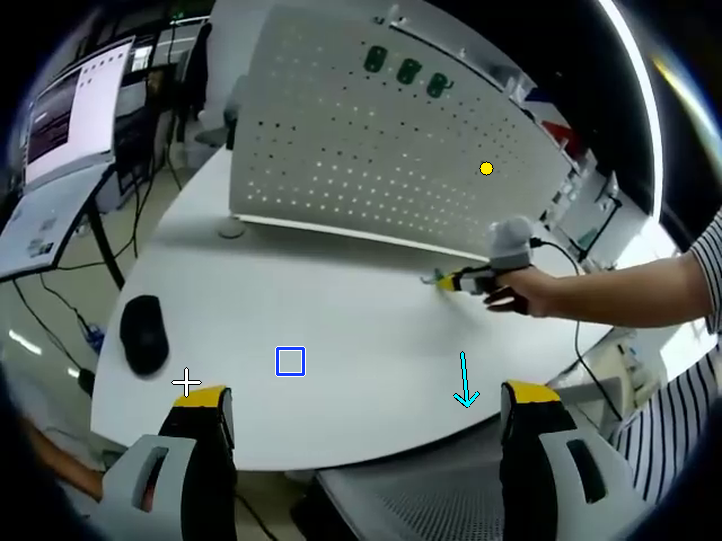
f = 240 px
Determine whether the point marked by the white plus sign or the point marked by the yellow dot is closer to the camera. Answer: point marked by the white plus sign
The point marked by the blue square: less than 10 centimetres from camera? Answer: No
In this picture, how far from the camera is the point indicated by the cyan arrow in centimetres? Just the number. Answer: 28.1
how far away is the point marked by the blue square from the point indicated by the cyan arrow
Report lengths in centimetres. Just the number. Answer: 24.7
